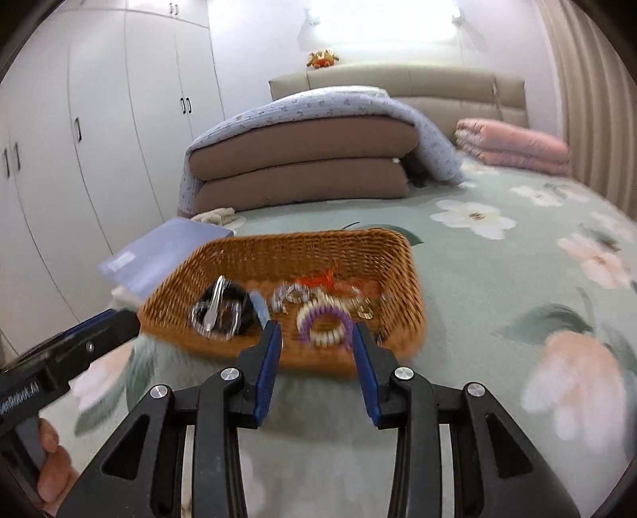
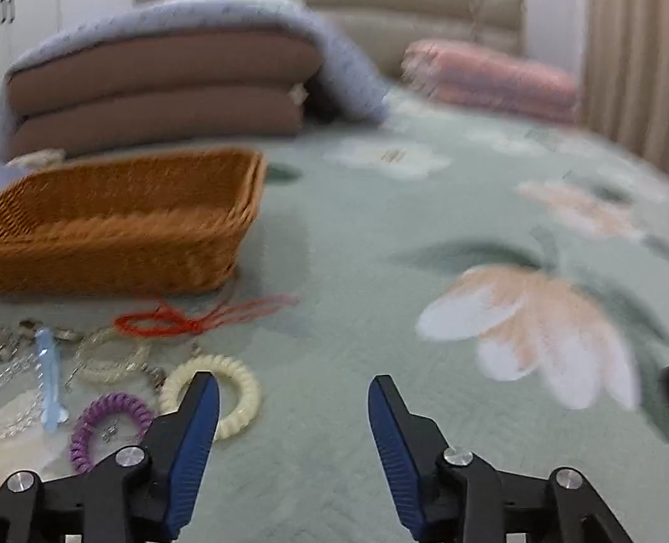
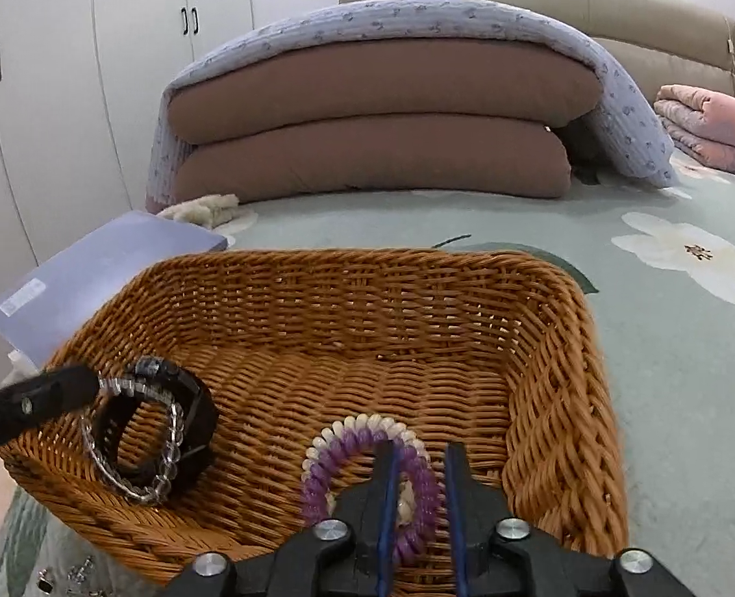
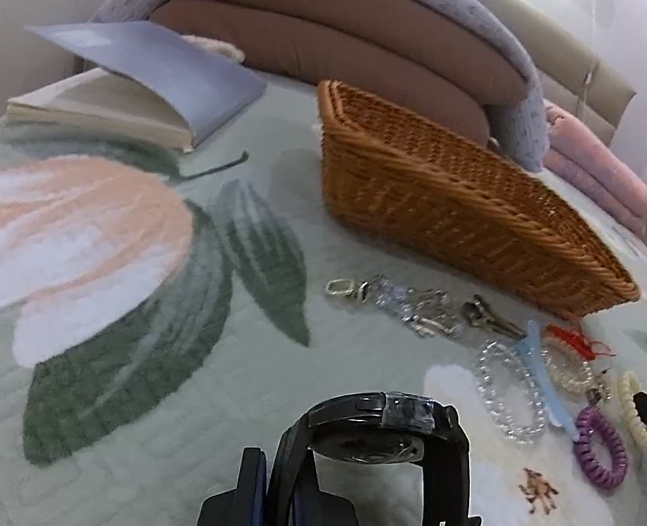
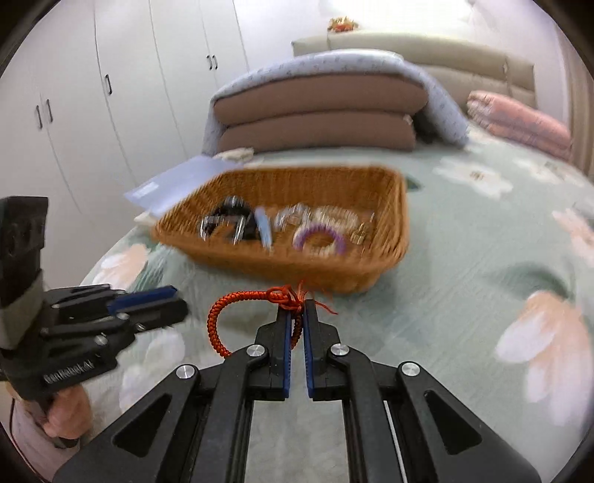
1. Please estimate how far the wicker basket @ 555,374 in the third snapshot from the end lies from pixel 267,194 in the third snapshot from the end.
~520 millimetres
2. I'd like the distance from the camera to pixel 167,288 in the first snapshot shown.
~263 millimetres
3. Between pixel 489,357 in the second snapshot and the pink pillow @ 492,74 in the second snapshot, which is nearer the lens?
pixel 489,357 in the second snapshot
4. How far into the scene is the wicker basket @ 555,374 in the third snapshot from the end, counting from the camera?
~141 millimetres
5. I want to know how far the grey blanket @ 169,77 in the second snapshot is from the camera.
~591 millimetres
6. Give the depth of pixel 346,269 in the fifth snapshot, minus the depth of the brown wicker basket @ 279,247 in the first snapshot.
-173 millimetres
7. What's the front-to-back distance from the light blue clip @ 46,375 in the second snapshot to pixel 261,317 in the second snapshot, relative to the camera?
~71 millimetres
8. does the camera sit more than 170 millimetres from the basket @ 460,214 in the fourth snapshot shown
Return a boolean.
true
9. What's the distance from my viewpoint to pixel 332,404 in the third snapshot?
~201 millimetres
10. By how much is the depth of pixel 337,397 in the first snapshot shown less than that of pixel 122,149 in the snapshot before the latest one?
78 millimetres
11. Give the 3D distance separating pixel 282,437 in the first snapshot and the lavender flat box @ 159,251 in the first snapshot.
~415 millimetres
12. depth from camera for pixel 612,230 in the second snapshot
~419 millimetres
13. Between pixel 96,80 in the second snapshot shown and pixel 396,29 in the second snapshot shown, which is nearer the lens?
pixel 96,80 in the second snapshot shown
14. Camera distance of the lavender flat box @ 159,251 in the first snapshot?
~412 millimetres
